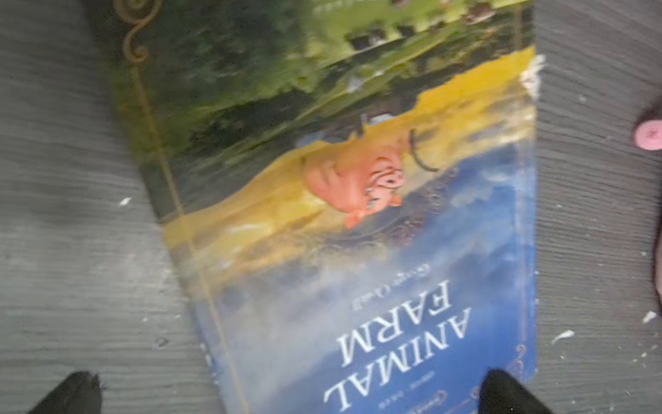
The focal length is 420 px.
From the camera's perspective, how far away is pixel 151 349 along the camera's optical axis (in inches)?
5.70

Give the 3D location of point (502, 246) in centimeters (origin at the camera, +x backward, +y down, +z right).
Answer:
(-18.4, 1.4, 6.8)

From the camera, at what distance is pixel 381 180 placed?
0.145 meters

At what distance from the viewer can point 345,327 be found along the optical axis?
0.519ft

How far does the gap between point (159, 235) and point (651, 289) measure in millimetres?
288

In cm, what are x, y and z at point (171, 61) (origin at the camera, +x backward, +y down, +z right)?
(-10.1, -3.5, -4.1)

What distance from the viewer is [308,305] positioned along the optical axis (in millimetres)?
148

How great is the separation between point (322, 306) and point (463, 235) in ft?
0.202

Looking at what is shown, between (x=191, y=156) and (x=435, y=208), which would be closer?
(x=191, y=156)

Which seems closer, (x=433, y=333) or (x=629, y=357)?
(x=433, y=333)

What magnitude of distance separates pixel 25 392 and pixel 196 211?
0.265ft

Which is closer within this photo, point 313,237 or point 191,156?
point 191,156

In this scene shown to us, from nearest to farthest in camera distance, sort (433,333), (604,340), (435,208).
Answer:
(435,208)
(433,333)
(604,340)

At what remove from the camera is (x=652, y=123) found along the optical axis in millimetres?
221

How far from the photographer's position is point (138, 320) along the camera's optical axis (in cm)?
13.9

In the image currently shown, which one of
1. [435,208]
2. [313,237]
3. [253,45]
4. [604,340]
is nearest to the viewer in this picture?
[253,45]

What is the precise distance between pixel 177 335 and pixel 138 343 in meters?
0.013

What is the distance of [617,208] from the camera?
0.787ft

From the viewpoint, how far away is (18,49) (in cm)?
9.8

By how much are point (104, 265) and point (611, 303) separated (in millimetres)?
270

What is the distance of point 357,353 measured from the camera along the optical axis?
16.5cm

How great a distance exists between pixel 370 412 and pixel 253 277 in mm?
80

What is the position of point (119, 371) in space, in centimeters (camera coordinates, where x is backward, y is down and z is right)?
(-14.2, 5.2, -7.3)
